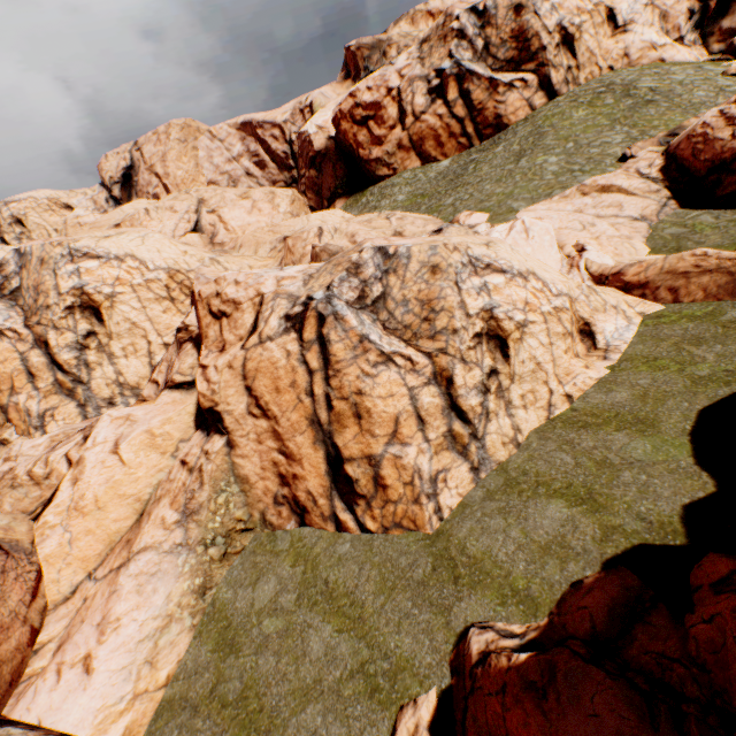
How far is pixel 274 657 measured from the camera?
9.86m

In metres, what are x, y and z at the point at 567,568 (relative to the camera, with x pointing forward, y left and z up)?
(8.49, -4.60, -4.63)

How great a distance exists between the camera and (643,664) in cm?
631

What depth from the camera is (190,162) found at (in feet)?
235

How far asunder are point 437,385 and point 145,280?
23518 millimetres

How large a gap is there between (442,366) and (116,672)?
1264 cm

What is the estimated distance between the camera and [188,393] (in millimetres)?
17469

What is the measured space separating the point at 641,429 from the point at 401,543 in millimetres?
7695

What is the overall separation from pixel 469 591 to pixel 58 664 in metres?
12.0

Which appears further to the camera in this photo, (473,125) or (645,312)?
(473,125)

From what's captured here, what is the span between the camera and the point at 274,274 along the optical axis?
15164 mm

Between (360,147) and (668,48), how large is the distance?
38003mm

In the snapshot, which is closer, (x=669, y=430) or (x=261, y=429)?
(x=669, y=430)

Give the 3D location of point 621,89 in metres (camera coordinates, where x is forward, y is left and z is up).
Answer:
(36.06, -24.85, 27.33)

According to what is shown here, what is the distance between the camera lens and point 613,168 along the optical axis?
26.6 meters

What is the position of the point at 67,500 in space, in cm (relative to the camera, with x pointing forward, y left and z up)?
(1435, 1173, -518)

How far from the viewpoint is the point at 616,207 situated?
71.7ft

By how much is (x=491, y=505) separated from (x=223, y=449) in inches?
374

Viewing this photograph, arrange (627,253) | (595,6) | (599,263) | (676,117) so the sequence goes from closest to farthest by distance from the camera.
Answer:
(599,263), (627,253), (676,117), (595,6)

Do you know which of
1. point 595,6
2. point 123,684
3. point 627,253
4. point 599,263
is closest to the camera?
point 123,684

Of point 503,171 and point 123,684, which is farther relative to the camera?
point 503,171

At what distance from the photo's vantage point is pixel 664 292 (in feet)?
49.1

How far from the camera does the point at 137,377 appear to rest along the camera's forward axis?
2553 centimetres
